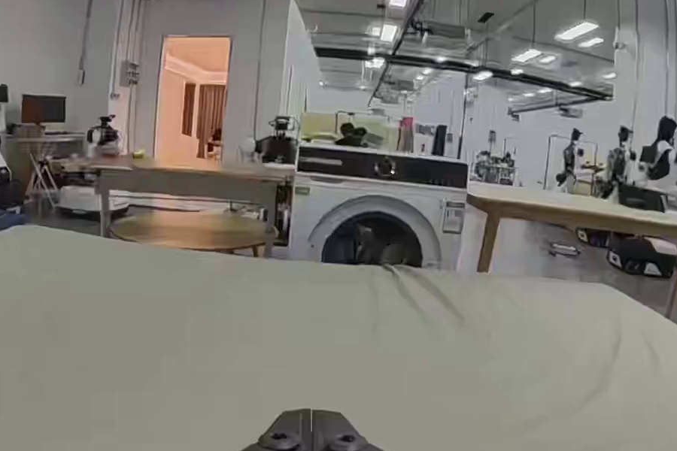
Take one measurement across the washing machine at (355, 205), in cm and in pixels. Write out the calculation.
Real size ≈ 57.7 cm
Edges: (293, 200), (464, 216)
Size in pixels = √((464 − 293)² + (216 − 200)²) = 172 px
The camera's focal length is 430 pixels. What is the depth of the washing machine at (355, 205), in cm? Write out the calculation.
Depth = focal length × real size / size in pixels = 430 × 57.7 / 172 = 144.2 cm
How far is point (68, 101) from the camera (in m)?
5.487
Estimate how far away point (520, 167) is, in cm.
737.1
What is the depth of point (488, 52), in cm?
788.3
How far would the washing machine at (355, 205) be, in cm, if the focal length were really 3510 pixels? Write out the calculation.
Depth = focal length × real size / size in pixels = 3510 × 57.7 / 172 = 1177.5 cm
